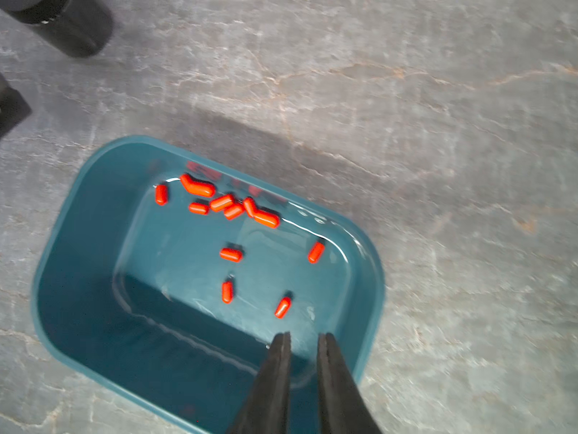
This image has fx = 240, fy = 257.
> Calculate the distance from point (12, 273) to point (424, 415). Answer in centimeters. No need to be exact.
42 cm
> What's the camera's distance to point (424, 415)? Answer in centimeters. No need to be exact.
21 cm
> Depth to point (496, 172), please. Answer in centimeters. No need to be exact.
23 cm
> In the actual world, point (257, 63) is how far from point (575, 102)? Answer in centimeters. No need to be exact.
32 cm
